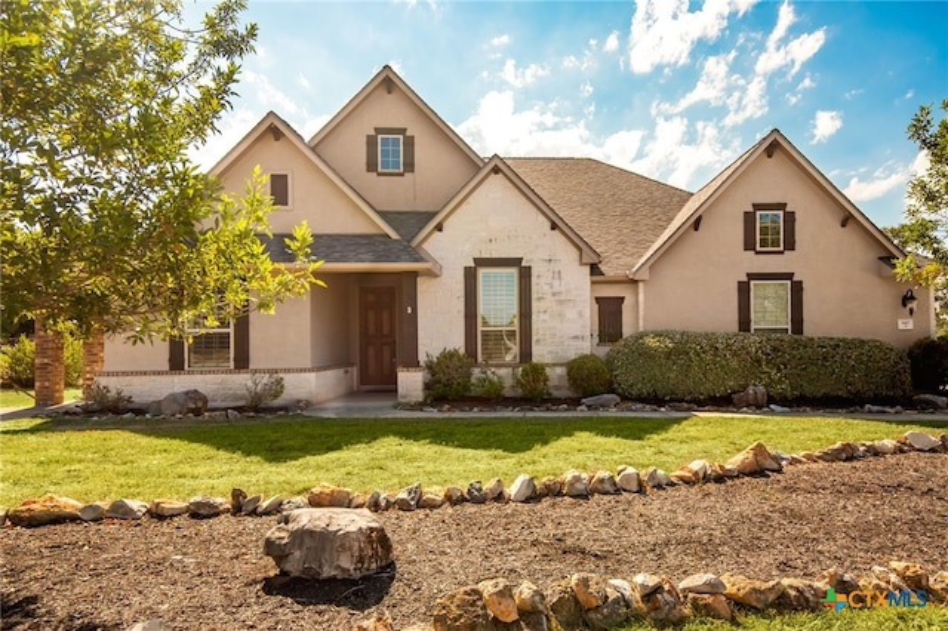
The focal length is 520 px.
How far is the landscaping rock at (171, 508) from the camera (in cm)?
464.8
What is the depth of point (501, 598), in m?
2.857
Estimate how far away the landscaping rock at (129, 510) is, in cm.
458.2
